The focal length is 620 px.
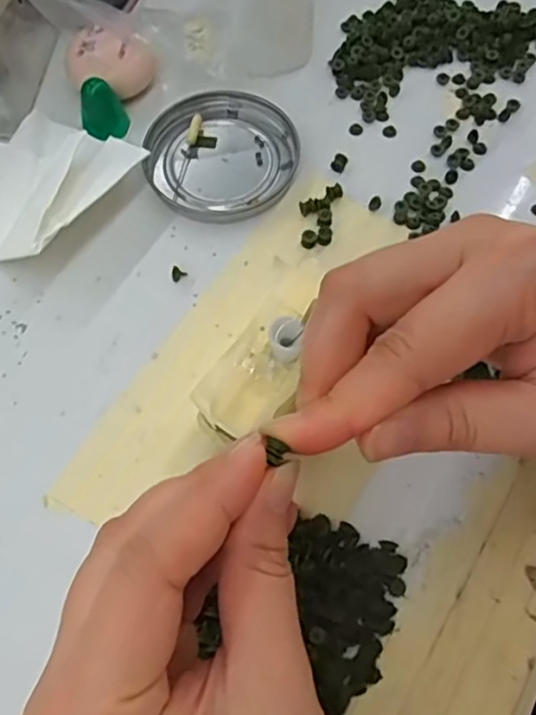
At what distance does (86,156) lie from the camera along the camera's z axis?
1.022 feet

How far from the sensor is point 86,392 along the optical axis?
0.897 ft

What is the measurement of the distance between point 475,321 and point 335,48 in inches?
10.31

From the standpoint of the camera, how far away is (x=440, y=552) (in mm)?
248

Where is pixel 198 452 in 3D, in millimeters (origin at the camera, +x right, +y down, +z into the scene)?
(-30, 40, 259)

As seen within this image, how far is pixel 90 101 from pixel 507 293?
0.808 feet

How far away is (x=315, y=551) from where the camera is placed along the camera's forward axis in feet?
0.78

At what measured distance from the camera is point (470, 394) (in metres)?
0.17

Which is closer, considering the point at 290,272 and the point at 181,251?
the point at 290,272

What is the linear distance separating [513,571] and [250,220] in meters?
0.20

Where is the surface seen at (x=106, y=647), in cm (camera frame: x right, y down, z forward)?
(-3.5, 6.3, 13.3)

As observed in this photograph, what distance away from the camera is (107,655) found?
5.21 inches

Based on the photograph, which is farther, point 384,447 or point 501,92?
point 501,92

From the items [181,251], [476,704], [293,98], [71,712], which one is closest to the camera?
[71,712]

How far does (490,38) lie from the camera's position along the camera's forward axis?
1.153 ft

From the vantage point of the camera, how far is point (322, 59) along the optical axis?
0.35m

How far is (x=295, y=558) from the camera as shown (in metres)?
0.23

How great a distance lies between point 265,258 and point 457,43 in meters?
0.18

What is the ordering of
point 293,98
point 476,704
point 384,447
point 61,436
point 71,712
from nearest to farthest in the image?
1. point 71,712
2. point 384,447
3. point 476,704
4. point 61,436
5. point 293,98

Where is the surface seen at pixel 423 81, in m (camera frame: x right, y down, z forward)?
(0.086, -0.153, 0.346)

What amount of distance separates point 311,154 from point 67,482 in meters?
0.20

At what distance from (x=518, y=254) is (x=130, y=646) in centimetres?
13.3
